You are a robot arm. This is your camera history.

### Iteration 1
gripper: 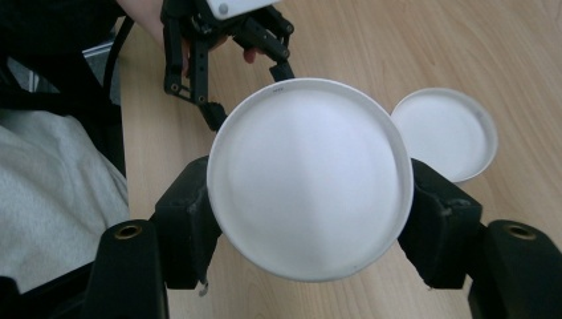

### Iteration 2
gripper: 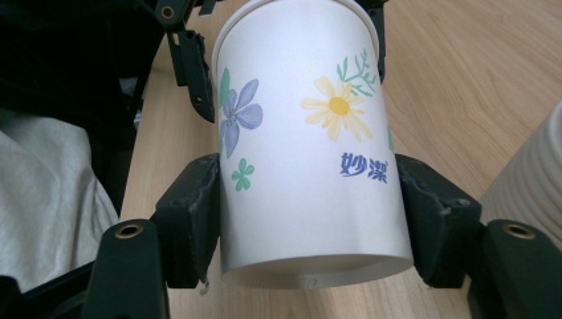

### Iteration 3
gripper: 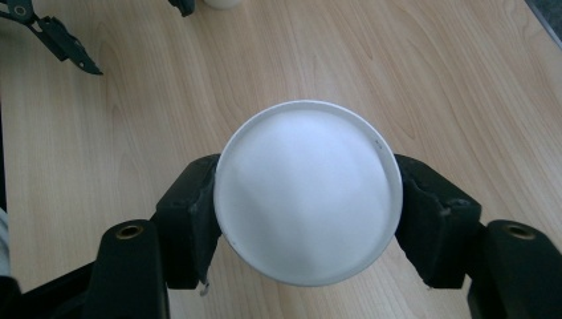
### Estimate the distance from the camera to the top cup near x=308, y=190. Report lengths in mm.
83 millimeters

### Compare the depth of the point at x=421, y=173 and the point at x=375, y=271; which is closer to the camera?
the point at x=421, y=173

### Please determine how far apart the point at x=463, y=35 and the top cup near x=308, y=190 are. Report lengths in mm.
337 millimeters

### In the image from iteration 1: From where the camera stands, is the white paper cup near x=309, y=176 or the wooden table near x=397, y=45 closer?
the white paper cup

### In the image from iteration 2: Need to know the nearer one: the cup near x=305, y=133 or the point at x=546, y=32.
the cup near x=305, y=133

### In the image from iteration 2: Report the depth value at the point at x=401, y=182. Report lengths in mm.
85 millimeters

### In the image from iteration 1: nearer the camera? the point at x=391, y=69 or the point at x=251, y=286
the point at x=251, y=286

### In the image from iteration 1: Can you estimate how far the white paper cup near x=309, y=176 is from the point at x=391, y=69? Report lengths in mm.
336 millimeters

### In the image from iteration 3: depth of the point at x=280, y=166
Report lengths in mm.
85 millimeters

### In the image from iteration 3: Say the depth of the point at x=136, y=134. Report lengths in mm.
303 millimeters

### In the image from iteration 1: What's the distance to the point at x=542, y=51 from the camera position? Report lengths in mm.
352 millimeters

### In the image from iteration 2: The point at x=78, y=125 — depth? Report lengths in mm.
322 millimeters

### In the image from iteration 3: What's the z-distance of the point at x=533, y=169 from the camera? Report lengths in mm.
273 millimeters

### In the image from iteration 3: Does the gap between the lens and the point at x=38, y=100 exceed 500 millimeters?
no

